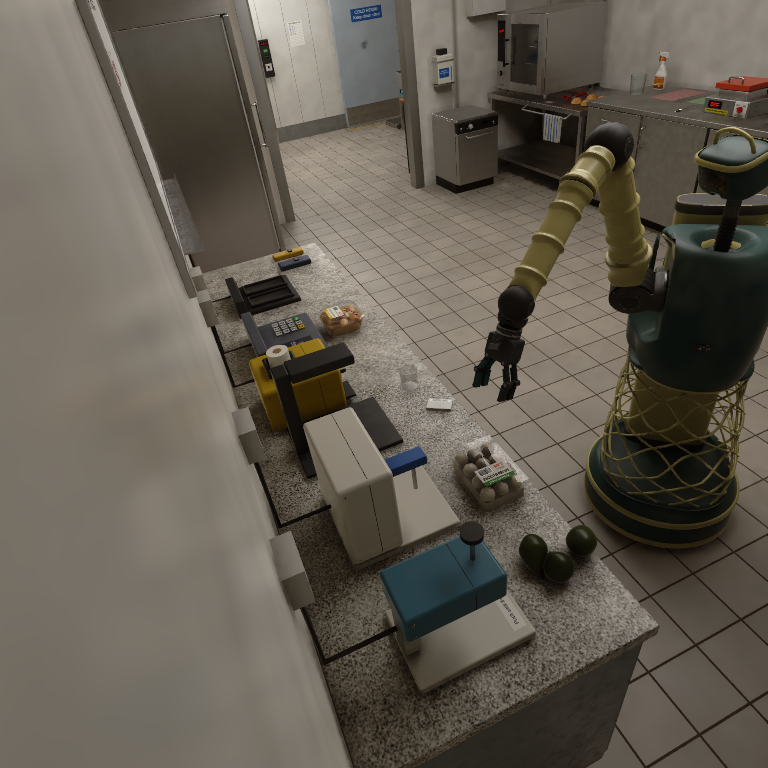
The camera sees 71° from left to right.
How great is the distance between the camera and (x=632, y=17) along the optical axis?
15.197 ft

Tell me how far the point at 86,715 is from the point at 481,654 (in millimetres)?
1096

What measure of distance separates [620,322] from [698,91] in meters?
2.33

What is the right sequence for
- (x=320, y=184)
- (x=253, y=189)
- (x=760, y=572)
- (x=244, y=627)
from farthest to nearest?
(x=320, y=184) → (x=253, y=189) → (x=760, y=572) → (x=244, y=627)

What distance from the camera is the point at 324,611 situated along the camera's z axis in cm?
118.8

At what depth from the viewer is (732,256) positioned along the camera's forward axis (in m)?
1.49

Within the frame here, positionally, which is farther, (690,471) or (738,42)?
(738,42)

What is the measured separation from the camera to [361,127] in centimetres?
877.2

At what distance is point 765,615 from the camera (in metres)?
1.84

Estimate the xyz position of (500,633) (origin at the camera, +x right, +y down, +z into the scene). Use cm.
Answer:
(23.5, 50.3, 108.1)

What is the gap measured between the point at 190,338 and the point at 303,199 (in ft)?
19.15

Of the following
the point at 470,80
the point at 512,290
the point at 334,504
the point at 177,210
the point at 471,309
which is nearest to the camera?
the point at 334,504

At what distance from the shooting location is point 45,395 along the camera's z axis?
0.418 ft

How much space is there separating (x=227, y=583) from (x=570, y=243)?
4541 millimetres

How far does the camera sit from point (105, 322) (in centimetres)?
22.2

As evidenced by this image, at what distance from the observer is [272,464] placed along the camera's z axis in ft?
5.18

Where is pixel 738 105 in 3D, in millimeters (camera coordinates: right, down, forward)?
(2308, -1813, 3492)

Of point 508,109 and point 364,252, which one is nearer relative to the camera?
point 364,252

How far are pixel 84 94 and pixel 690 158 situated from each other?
4295mm

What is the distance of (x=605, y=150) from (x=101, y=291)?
1376 mm

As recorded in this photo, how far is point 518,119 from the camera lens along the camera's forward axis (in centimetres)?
597.3

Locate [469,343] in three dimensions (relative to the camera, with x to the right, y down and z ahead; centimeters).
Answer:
(54.0, -25.6, 339.0)

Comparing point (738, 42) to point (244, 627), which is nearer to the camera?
point (244, 627)
